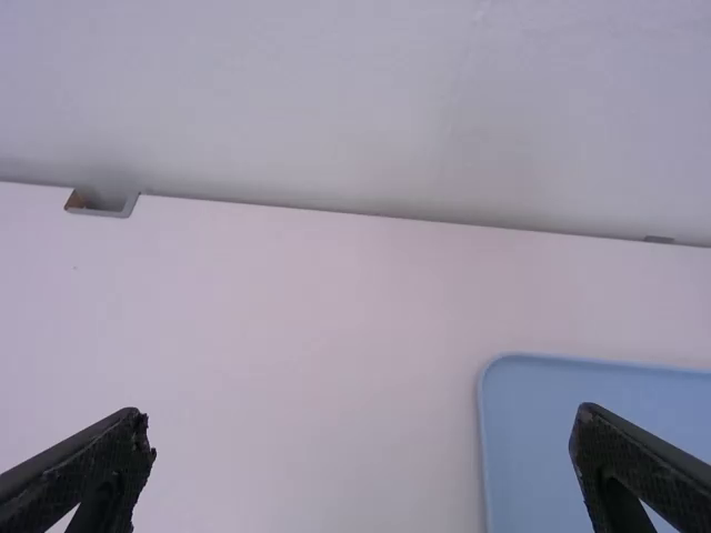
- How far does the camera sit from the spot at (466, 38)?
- It's roughly 12.4 in from the lens.
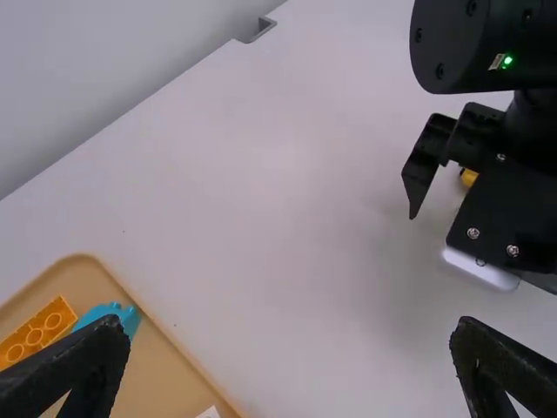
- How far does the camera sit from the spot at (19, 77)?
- It's roughly 13.8 in from the lens.
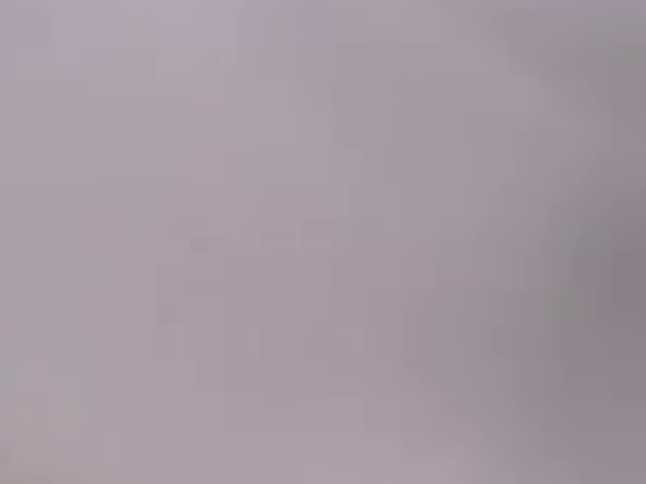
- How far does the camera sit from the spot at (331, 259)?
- It's roughly 11.6 in from the lens.
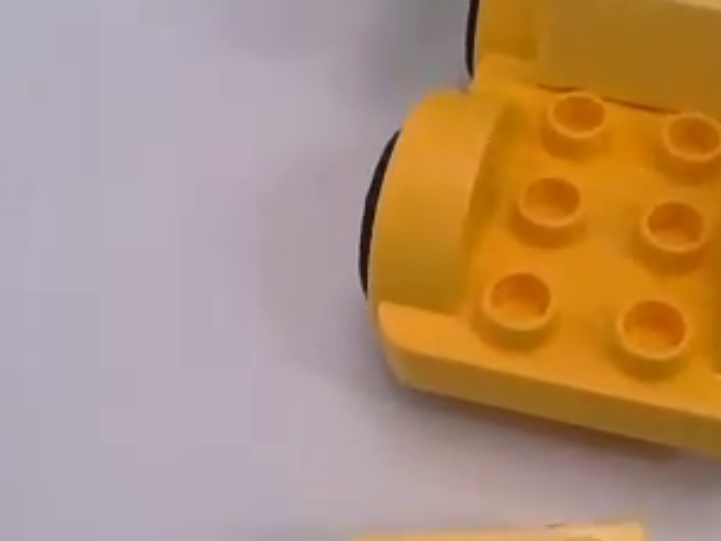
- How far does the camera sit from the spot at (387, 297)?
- It's roughly 4.6 in from the lens.
